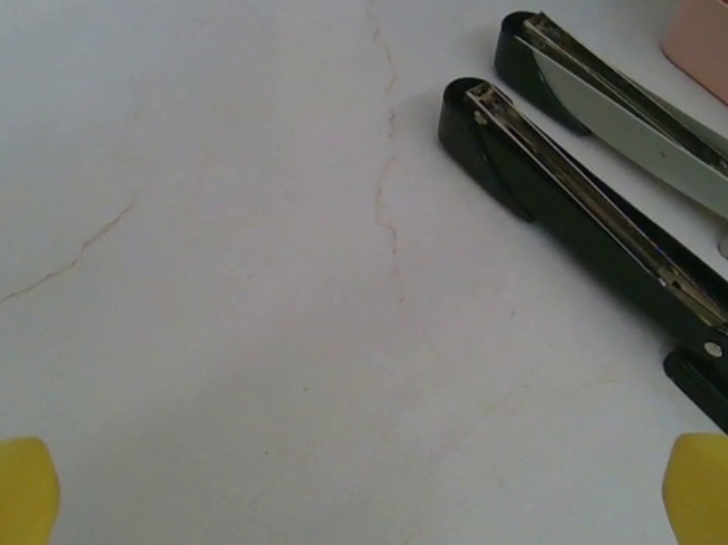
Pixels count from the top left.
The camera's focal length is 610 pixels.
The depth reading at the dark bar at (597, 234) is 23.0 centimeters.
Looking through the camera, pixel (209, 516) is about 19.3 centimeters away.
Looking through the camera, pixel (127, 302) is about 22.5 centimeters away.
